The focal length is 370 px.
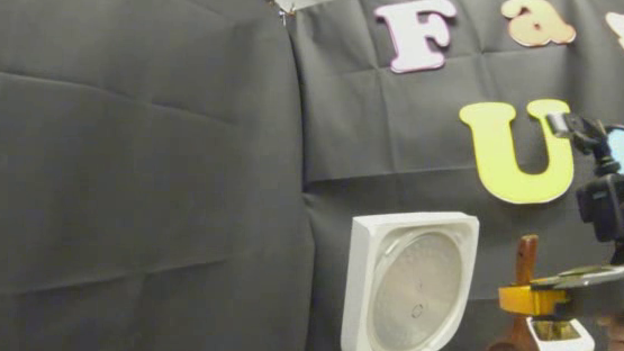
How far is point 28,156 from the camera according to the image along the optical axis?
47.5 centimetres

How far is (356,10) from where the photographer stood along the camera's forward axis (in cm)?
129.8

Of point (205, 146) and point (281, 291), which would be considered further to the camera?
point (281, 291)

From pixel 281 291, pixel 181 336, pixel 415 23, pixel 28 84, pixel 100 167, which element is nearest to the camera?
pixel 28 84

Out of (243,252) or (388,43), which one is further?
(388,43)

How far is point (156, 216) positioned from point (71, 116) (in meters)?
0.30

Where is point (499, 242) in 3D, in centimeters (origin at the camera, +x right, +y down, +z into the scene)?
(54.0, 18.6, 90.3)

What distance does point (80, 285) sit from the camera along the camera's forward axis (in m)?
0.52

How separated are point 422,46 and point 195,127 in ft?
2.73

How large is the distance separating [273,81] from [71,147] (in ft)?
2.56

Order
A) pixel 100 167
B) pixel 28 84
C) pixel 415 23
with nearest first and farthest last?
pixel 28 84 < pixel 100 167 < pixel 415 23

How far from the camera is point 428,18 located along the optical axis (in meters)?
1.15

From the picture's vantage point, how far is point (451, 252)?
0.54m

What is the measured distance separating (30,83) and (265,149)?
696mm

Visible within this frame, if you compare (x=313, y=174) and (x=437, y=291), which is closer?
(x=437, y=291)

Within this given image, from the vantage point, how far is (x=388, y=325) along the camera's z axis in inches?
19.01

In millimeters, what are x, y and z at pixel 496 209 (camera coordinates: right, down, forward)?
(532, 88, 928)

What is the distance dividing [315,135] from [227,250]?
1.856 feet

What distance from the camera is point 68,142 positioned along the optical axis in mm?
550

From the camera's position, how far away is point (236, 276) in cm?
87.6

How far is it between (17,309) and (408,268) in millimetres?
637

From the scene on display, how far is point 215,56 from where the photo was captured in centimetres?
97.3

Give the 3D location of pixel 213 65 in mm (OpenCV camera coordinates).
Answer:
(-264, -363, 959)
